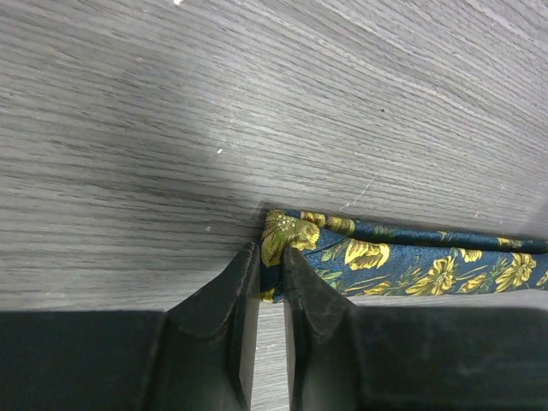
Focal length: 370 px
**Question:** Can you tell me which is farther away, the spot at (x=417, y=94) or the spot at (x=235, y=325)?
**Answer:** spot at (x=417, y=94)

**Question:** Estimate how far from the lens the spot at (x=539, y=264) is. Give it in centimeters. Round it. Number only.
**Answer:** 26

**Question:** Can you tell me which is farther away, the spot at (x=177, y=35) or the spot at (x=518, y=370)?
**Answer:** spot at (x=177, y=35)

**Question:** Estimate how far from the lens the spot at (x=7, y=291) is. Give it in centimeters. Round it. Number only.
**Answer:** 11

**Question:** the depth at the spot at (x=32, y=146)? Give it in centimeters. Round it. Number only.
**Answer:** 10

